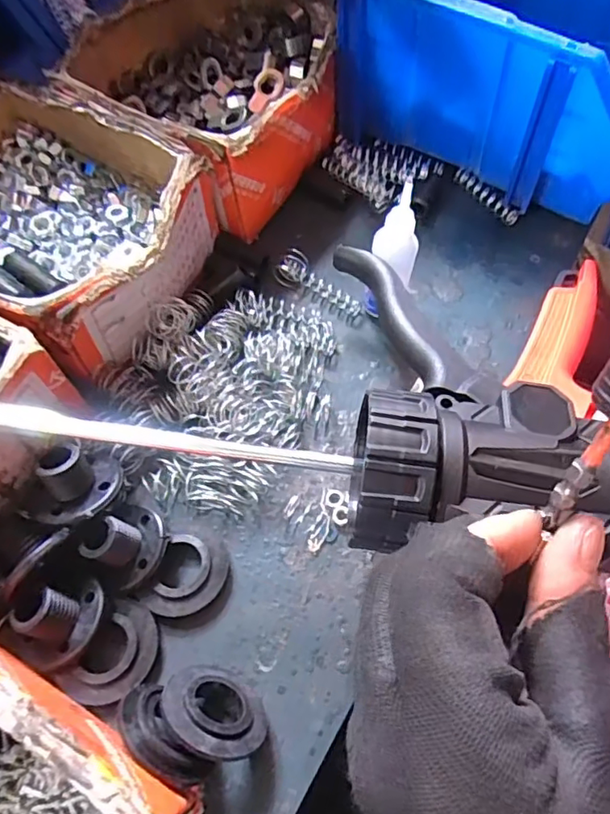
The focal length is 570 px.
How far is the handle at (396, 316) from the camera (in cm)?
30.3
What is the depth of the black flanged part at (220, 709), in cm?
24.2
